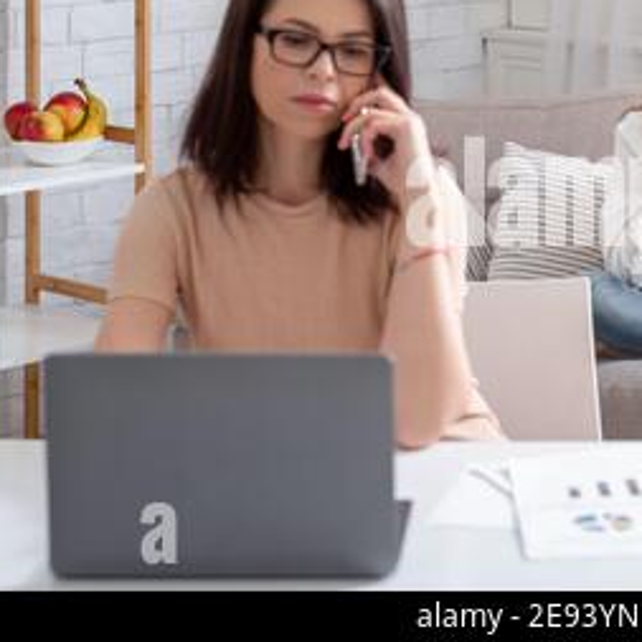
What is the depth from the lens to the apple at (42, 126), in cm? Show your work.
Edges: (20, 126), (64, 126)
Actual span parallel to the image plane: about 7.6 cm
Span in pixels = 64 - 20 = 44 px
Focal length: about 2170 px
Depth = focal length * actual span / span in pixels = 2170 * 7.6 / 44 = 374.8 cm
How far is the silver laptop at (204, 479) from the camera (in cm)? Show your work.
Edges: (47, 504), (410, 504)
Actual span parallel to the image plane: about 28.4 cm
Span in pixels = 410 - 47 = 363 px
Depth = focal length * actual span / span in pixels = 2170 * 28.4 / 363 = 169.8 cm
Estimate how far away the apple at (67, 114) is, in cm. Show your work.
Edges: (50, 97), (76, 131)
Actual span parallel to the image plane: about 7.5 cm
Span in pixels = sqrt((76 - 50)^2 + (131 - 97)^2) = 43 px
Depth = focal length * actual span / span in pixels = 2170 * 7.5 / 43 = 378.5 cm
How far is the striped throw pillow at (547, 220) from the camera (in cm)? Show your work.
Edges: (514, 142), (514, 279)
Actual span parallel to the image plane: about 24.3 cm
Span in pixels = 279 - 142 = 137 px
Depth = focal length * actual span / span in pixels = 2170 * 24.3 / 137 = 384.9 cm
